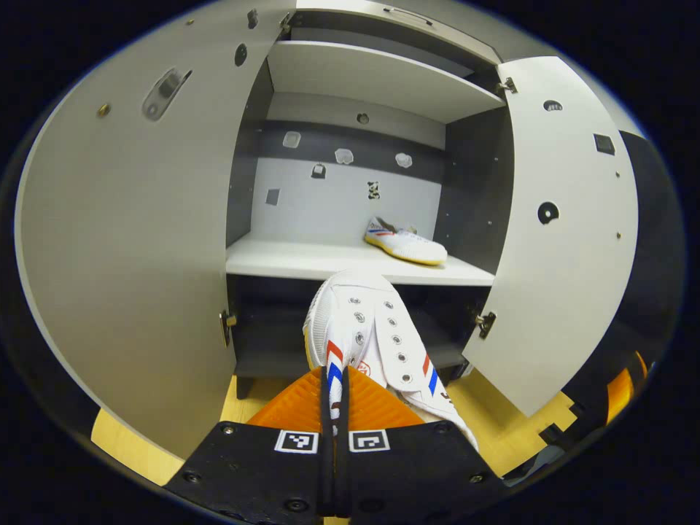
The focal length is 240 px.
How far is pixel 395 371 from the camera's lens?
0.13 m

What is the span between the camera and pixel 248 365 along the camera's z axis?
0.32 m

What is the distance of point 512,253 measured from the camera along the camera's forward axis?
0.33 meters

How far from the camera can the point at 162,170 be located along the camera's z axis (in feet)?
0.33

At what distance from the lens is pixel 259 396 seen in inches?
14.57

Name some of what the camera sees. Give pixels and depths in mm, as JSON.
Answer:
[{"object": "held shoe", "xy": [370, 336], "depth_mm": 157}, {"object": "placed shoe", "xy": [405, 244], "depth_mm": 405}]

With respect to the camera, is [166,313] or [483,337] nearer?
[166,313]

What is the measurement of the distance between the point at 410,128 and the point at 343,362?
0.62 m

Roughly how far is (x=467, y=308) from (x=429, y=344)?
0.12 metres

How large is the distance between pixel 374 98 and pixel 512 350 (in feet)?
2.23

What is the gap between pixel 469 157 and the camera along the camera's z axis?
0.45 m

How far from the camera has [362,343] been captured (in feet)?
0.49

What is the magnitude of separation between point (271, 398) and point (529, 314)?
0.50 metres

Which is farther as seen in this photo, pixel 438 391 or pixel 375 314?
pixel 375 314

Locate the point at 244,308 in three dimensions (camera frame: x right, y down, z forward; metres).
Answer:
(-0.248, 0.125, 0.500)

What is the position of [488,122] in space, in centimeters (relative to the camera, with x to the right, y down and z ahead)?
(32.2, -35.9, 36.6)

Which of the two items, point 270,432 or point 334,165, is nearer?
point 270,432

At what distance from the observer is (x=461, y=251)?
0.49 metres
